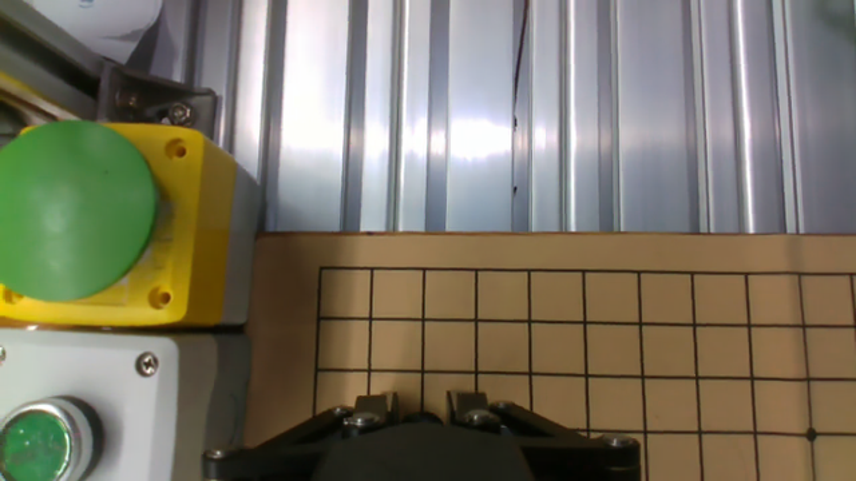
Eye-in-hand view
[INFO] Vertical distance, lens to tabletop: 273 millimetres.
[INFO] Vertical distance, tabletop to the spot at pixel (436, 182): 0 millimetres.
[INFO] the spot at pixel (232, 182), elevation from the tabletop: 38 millimetres.
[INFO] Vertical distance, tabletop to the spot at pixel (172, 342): 70 millimetres.
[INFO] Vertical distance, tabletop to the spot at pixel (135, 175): 86 millimetres.
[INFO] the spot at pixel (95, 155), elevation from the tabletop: 88 millimetres.
